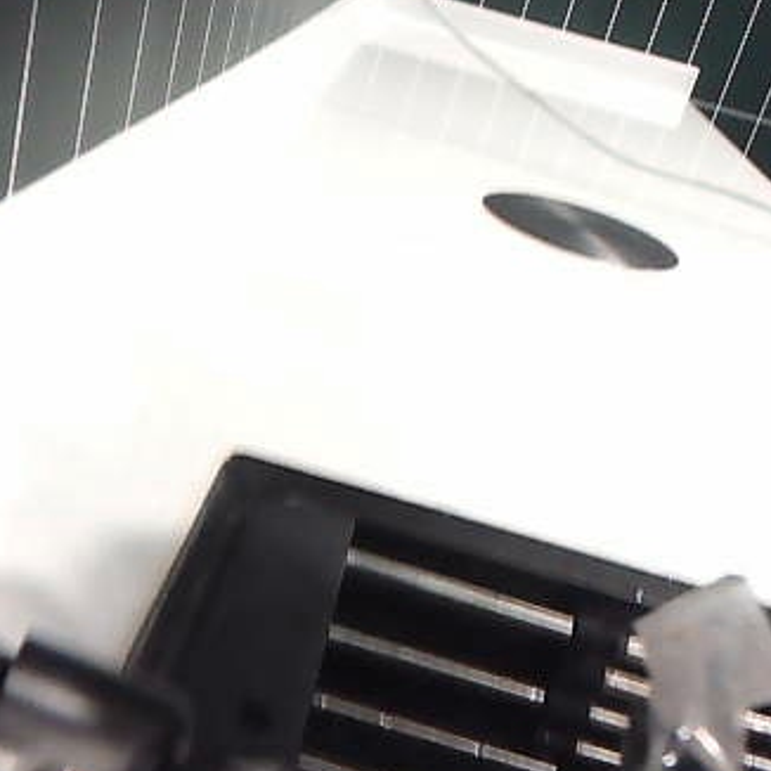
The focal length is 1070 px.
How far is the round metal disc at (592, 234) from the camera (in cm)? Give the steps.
Real size ≈ 16.4 cm
Edges: (484, 198), (675, 262)
Apparent size = √((675 - 484)² + (262 - 198)²) = 201 px
Distance = focal length · real size / apparent size = 1070 · 16.4 / 201 = 87.3 cm
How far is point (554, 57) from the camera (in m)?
1.838
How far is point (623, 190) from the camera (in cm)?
107.9
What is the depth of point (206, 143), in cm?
73.0
